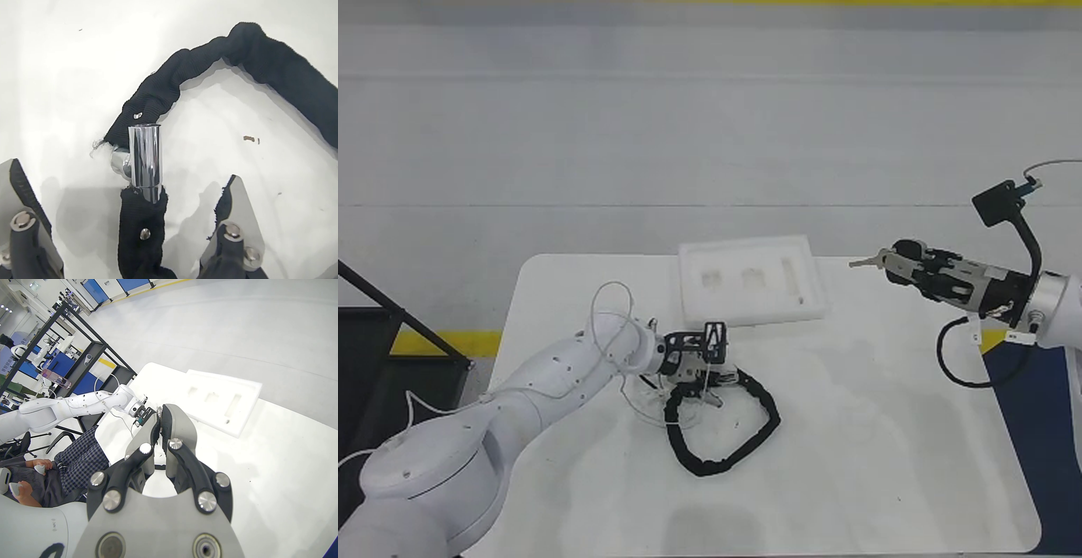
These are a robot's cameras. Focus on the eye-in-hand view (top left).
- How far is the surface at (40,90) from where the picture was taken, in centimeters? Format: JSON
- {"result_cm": 15.6}
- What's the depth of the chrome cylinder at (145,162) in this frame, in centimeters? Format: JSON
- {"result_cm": 10.9}
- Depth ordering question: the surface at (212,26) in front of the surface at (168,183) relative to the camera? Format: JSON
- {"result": false}
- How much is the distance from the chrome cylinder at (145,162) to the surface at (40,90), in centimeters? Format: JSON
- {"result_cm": 11.6}
